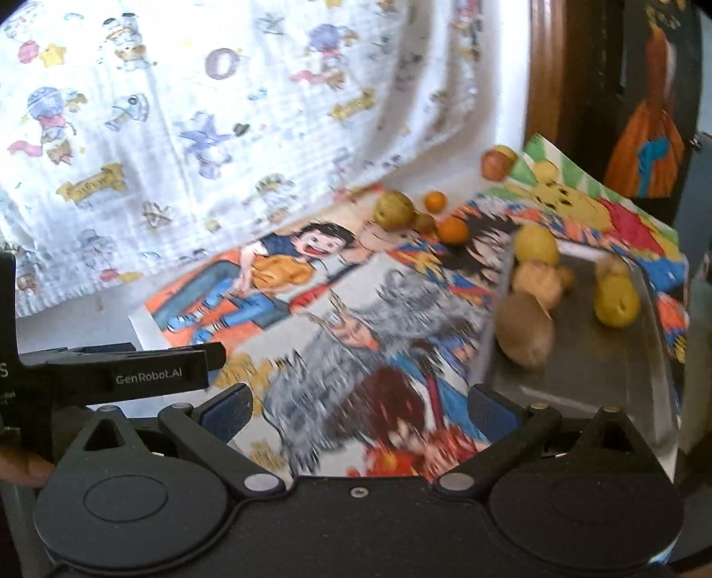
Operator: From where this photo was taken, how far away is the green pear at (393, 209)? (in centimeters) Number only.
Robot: 40.7
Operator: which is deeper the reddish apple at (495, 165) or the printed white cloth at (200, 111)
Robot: reddish apple
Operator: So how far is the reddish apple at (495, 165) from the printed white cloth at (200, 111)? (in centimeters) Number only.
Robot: 51.8
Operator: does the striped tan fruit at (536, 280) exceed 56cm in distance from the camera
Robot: No
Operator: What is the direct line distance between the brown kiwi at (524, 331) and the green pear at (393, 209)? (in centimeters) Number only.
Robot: 23.5
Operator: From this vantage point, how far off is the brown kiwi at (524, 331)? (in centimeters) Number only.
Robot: 24.2
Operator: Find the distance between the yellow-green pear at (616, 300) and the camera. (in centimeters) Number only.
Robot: 25.8
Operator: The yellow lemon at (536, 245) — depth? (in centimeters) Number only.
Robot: 33.6
